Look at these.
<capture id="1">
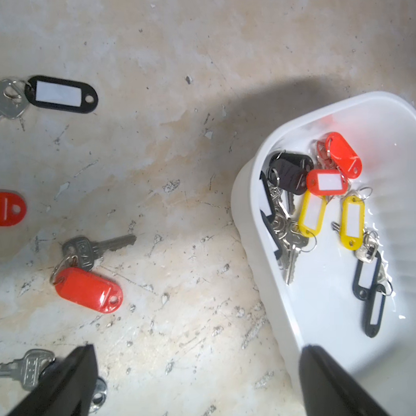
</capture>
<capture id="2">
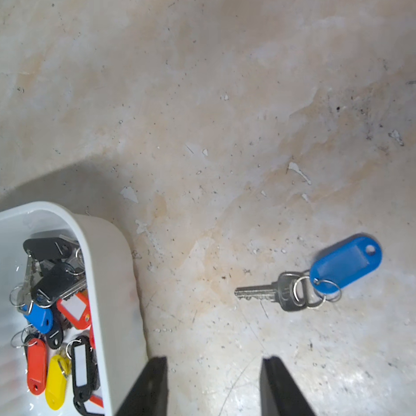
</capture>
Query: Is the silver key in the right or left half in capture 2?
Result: right
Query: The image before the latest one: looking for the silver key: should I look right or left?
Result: left
